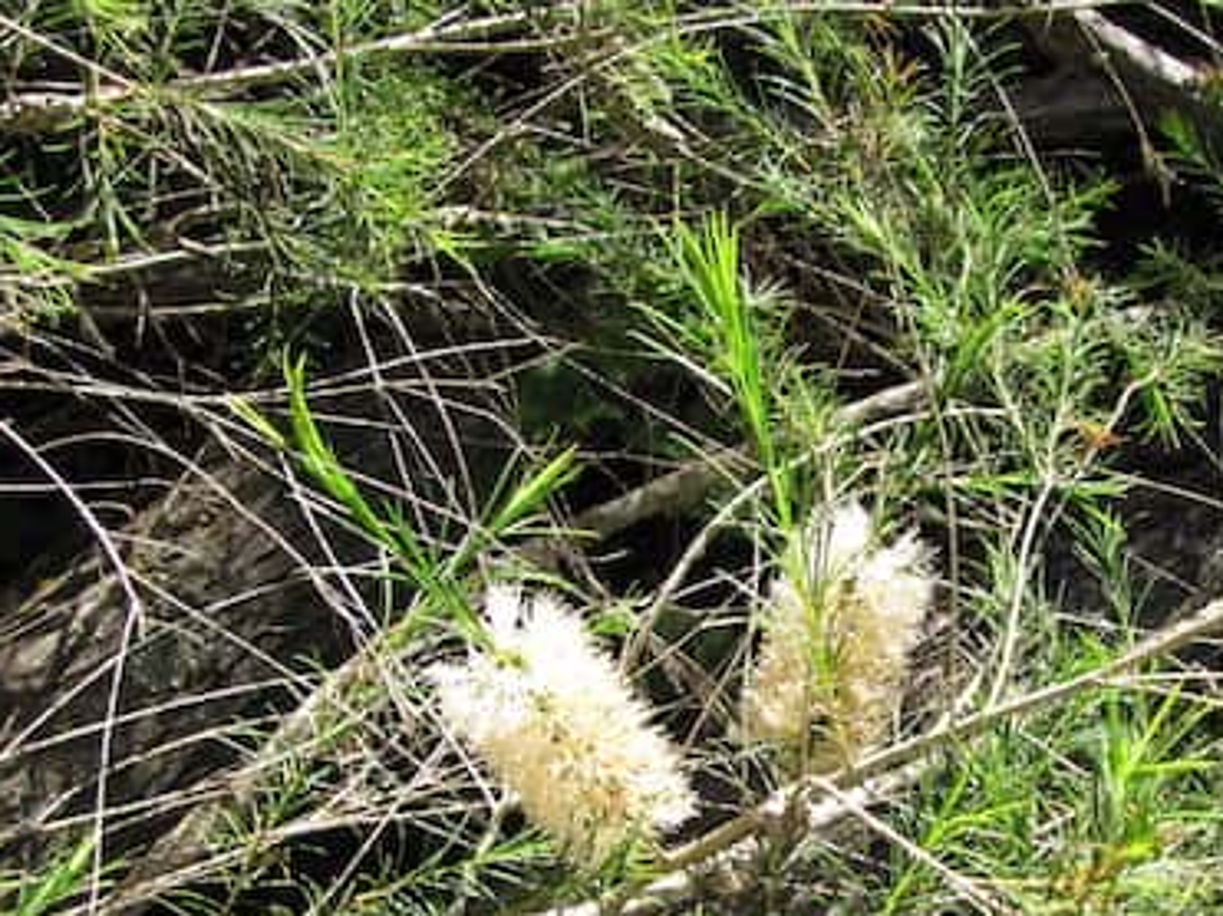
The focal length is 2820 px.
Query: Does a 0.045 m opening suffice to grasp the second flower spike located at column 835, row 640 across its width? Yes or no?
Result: yes
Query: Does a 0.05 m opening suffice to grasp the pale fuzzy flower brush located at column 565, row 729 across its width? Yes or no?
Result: yes
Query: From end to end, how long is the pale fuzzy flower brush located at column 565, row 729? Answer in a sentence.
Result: That's around 0.051 m.
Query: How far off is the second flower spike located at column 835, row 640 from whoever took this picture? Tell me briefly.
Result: Looks like 0.477 m.
